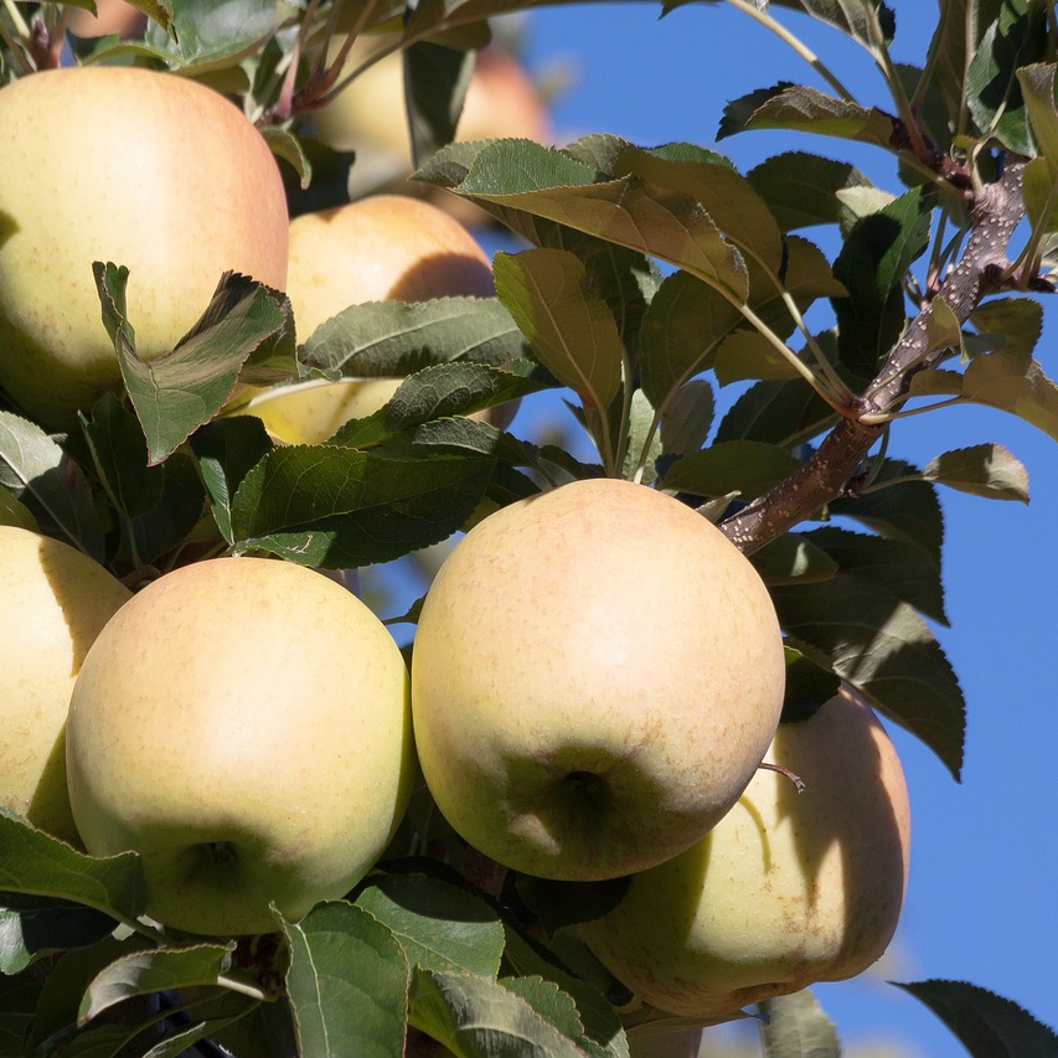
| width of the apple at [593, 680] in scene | 7cm |
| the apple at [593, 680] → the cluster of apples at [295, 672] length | 6cm |
